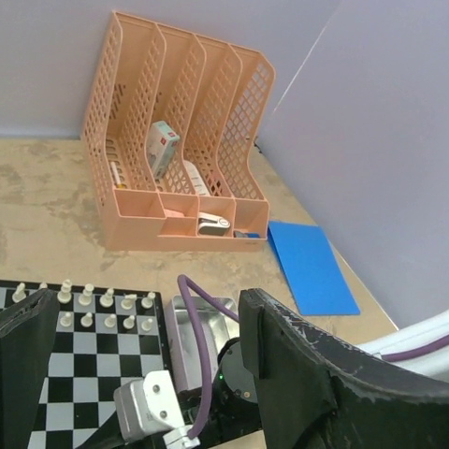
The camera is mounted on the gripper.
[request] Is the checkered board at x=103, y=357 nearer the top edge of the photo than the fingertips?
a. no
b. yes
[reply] a.
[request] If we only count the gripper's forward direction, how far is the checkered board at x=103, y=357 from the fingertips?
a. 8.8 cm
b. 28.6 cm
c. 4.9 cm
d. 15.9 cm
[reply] d.
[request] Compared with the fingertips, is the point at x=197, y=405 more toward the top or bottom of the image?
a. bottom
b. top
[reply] a.
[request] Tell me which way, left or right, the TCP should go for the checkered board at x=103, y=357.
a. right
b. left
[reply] b.
